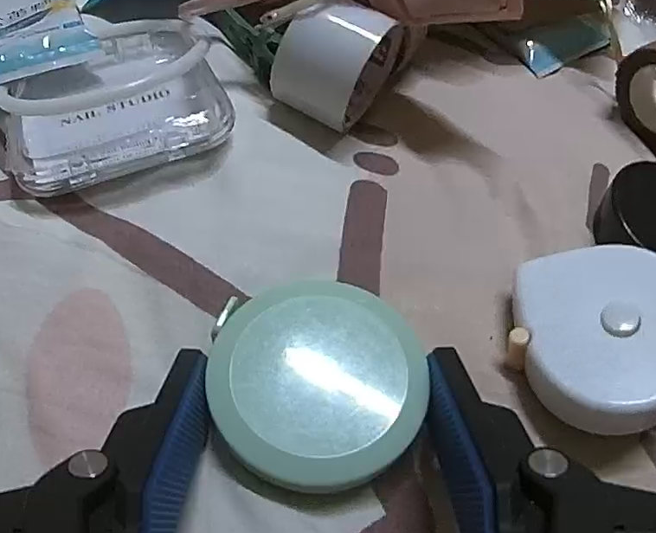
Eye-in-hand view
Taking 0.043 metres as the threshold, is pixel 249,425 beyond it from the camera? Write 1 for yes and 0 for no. 1
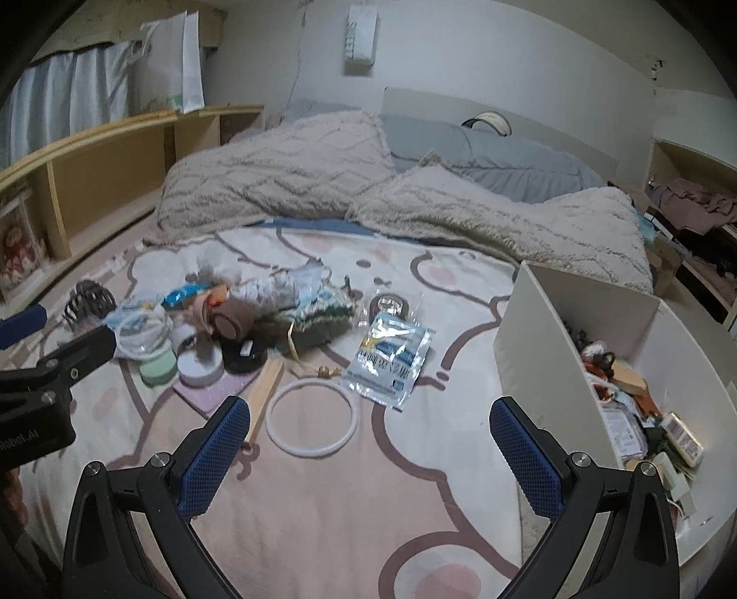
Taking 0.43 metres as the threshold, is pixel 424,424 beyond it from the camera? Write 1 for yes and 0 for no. 0
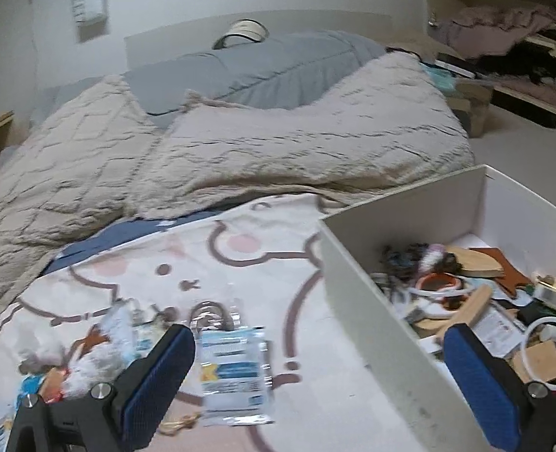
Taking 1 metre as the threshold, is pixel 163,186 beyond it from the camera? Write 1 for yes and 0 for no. 0
